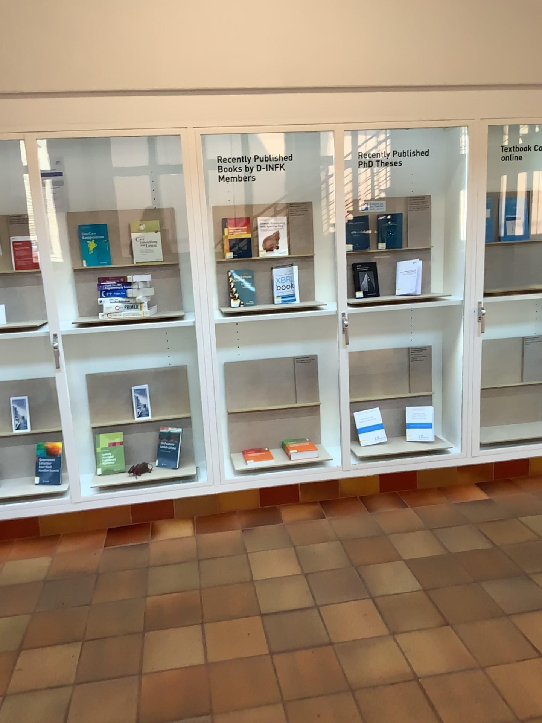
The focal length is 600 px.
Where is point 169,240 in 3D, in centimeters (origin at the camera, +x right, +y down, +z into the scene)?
(-58, -66, 349)

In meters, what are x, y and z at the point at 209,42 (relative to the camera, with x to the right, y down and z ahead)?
(-0.31, -1.56, 3.01)

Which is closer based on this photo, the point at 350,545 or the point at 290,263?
the point at 350,545

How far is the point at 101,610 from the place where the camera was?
8.75ft

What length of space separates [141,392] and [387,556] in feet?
5.69

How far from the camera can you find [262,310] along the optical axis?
352cm

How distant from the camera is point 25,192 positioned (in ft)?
11.1

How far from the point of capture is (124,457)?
3.70m

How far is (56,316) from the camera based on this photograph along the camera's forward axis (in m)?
3.48

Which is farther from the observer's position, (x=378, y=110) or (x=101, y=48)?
(x=378, y=110)

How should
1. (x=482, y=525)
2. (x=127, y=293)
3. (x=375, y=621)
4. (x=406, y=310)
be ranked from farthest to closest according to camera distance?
(x=406, y=310)
(x=127, y=293)
(x=482, y=525)
(x=375, y=621)

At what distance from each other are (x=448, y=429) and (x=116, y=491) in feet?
7.04

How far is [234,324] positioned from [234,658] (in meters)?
1.96

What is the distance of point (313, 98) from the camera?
3160mm

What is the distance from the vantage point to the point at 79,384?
3.41 meters

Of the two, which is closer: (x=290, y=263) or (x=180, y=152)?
(x=180, y=152)

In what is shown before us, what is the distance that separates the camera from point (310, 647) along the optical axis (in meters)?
2.36

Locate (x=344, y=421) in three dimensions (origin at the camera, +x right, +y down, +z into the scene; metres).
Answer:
(0.48, 0.43, 3.83)

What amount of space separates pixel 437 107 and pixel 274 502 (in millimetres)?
2429

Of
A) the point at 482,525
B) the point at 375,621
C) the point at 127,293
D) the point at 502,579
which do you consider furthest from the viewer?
the point at 127,293

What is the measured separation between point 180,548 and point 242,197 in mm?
2024

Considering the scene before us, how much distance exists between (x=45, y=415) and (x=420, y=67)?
289cm

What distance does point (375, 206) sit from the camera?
3.73 m
